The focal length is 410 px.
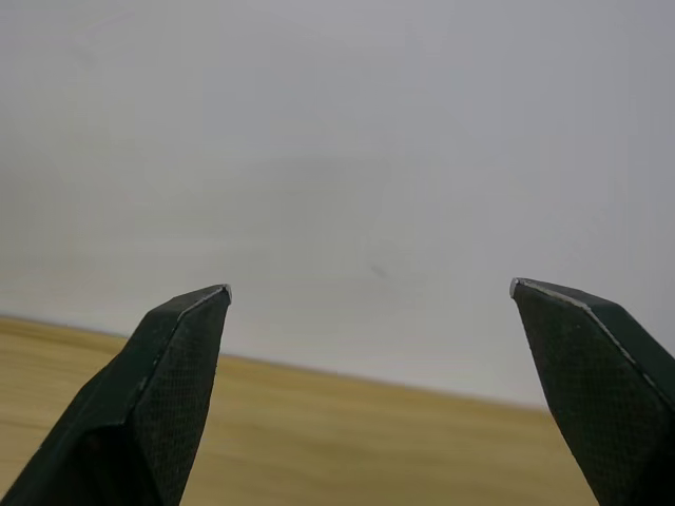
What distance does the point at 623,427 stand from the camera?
6.4 cm

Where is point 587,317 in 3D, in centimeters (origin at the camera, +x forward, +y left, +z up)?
(7.3, -4.5, -1.2)

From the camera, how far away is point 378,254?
0.881ft

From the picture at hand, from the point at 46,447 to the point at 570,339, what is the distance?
0.287 feet

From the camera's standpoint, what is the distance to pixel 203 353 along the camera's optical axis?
8.2cm

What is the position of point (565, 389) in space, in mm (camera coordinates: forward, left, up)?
(79, -44, -27)

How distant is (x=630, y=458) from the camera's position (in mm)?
63

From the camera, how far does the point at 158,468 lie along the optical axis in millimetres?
63

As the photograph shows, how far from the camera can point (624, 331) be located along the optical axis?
0.229ft

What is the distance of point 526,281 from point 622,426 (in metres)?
0.041

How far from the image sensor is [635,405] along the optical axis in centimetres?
6.2

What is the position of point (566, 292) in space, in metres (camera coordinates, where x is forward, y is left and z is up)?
(0.086, -0.048, -0.009)

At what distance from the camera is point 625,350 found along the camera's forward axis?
65 mm

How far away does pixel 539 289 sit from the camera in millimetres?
93

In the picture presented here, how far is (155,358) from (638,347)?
3.06 inches
